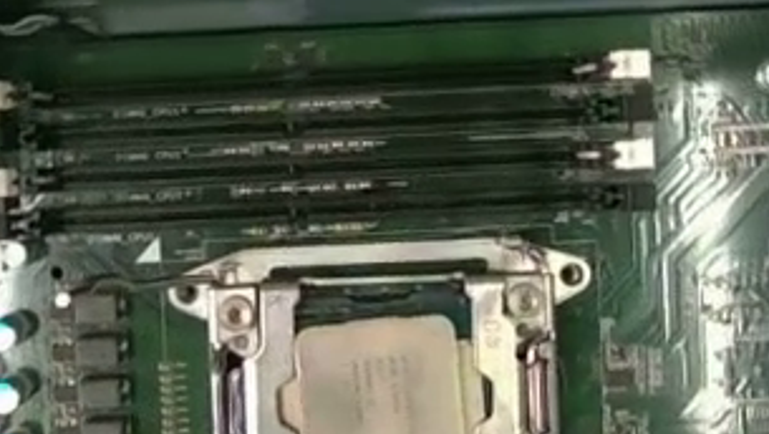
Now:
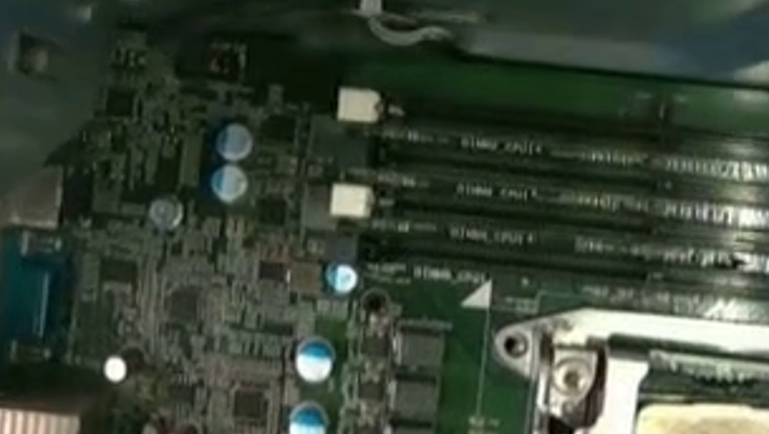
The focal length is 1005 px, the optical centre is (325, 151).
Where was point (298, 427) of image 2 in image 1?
out of view
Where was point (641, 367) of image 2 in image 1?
[293, 295]
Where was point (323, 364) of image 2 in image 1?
[6, 334]
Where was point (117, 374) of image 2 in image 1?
out of view
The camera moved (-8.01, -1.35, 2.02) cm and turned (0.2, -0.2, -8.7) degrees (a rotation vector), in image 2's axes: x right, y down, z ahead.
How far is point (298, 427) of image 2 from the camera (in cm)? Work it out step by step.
Same point in image 1: out of view, so can't triangulate
Estimated depth ≈ 21.7 cm
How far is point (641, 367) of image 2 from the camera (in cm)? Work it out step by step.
Same point in image 1: (293, 295)
Lens distortion: small
Corrected for the turn = (293, 295) rotated by (-0.2, 0.2, 8.7) degrees = (275, 292)
Parallax in x = 275 − 641 = -366 px
Pixels from centre = 275 − 325 = -50 px
Depth = (focal length × move right − pixels from centre × move ahead) / parallax = (1005 × (-8.01) − (-50) × 2.02) / (-366) = (-8050.05 − (-101)) / (-366) = -7949.05 / (-366) = 21.7 cm
